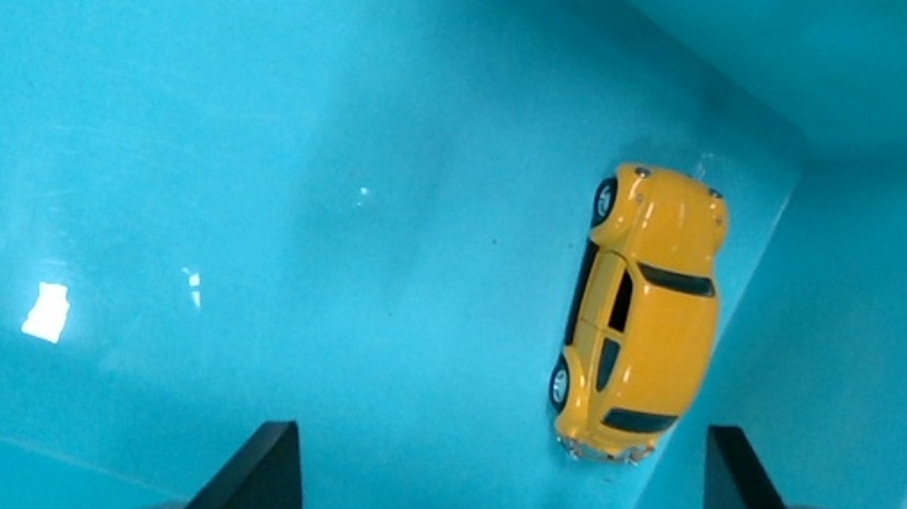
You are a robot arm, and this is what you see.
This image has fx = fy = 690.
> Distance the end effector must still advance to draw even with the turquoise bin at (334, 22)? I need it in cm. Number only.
7
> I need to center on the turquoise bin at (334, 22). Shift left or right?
left
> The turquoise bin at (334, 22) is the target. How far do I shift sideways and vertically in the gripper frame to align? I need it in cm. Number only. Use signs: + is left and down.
6, -11
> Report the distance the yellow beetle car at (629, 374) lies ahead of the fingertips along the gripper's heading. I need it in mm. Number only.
66
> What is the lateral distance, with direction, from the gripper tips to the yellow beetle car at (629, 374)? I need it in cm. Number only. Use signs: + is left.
-4
